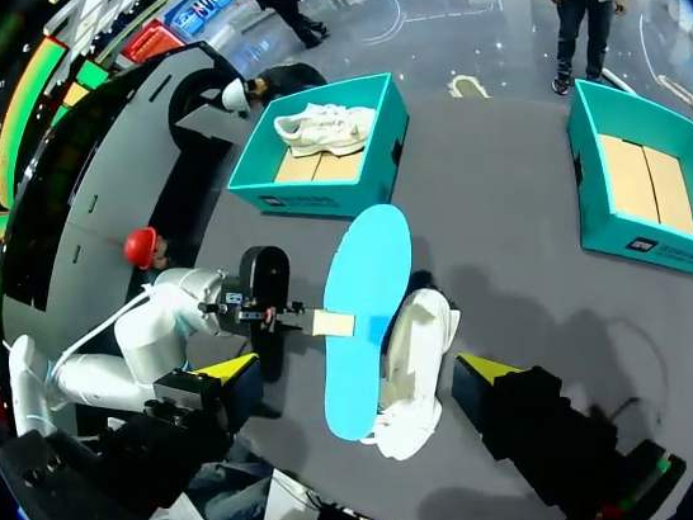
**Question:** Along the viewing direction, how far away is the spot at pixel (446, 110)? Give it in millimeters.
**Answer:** 550 millimeters

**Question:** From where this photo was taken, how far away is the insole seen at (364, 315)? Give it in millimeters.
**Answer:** 267 millimeters

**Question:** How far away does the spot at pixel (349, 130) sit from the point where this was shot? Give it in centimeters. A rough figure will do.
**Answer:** 56 centimeters

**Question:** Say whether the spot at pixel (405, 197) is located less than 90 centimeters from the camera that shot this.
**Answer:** Yes

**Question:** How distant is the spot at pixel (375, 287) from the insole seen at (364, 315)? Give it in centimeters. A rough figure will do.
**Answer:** 3 centimeters

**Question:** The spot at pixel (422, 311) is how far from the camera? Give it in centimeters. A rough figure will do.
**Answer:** 37 centimeters

